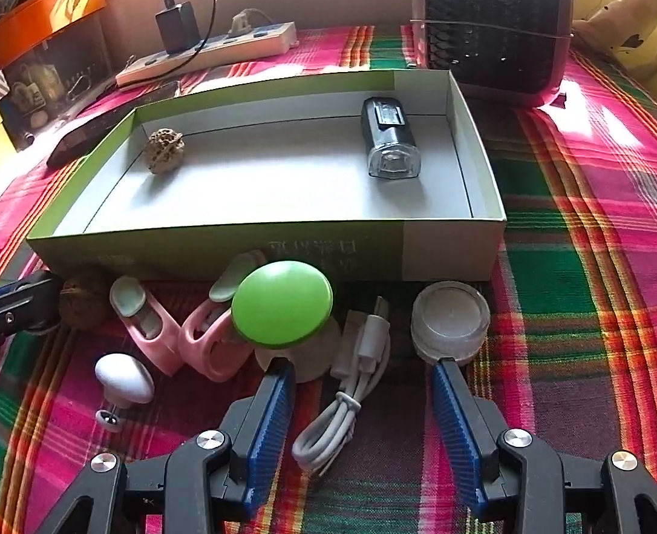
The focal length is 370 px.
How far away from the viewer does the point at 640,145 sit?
20.0cm

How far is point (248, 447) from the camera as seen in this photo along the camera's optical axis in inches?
2.89

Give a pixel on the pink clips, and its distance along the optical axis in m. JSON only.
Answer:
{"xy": [205, 334], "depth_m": 0.119}

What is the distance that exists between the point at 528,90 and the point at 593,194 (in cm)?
9.6

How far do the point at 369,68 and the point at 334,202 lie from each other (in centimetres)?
20.4

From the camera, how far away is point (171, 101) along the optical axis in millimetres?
243

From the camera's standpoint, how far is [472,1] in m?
0.190

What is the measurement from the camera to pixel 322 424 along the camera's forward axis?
11.2cm

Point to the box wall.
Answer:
(266, 255)

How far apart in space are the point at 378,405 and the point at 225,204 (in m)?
0.136

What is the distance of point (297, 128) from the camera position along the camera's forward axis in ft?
0.790

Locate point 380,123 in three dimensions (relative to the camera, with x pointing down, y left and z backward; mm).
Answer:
(-78, -27, -189)

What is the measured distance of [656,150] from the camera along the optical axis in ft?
0.640

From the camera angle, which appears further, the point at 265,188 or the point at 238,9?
the point at 238,9

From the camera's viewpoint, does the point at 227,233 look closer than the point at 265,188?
Yes

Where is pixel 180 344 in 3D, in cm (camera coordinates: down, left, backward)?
(2.7, 5.4, -12.5)

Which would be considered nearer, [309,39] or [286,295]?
[286,295]

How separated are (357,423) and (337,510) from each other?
1.21 inches

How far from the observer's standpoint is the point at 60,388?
139mm
